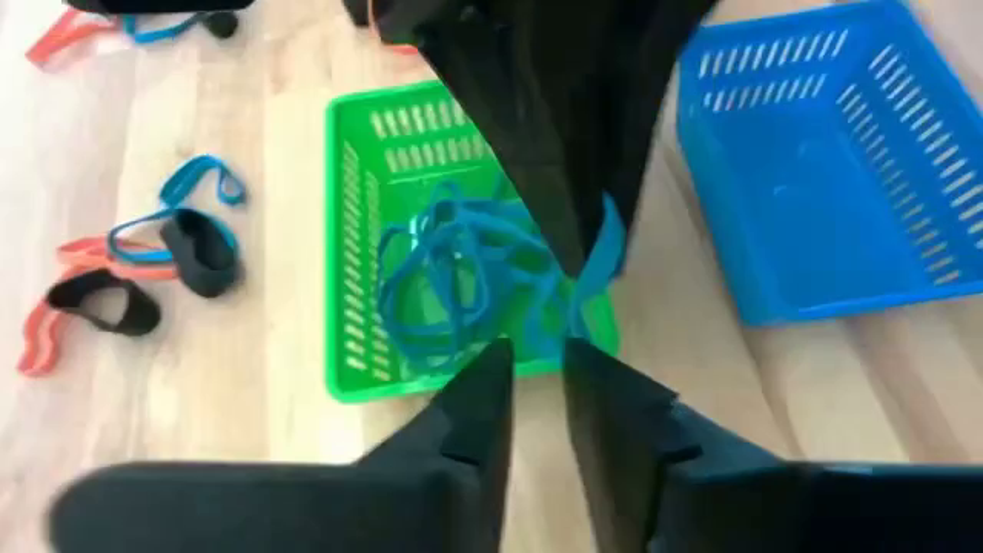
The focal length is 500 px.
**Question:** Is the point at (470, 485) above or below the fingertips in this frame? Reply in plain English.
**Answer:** In the frame, the point at (470, 485) is below the fingertips.

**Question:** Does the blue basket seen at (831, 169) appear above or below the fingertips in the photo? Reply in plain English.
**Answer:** The blue basket seen at (831, 169) appears above the fingertips in the photo.

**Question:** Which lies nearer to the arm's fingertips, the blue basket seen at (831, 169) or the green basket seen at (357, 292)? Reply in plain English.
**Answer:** The green basket sits closer.

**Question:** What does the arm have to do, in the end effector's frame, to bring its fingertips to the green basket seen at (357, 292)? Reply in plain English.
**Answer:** Move the gripper 7.3 cm to the left, 2.6 cm down and 11.2 cm forward.

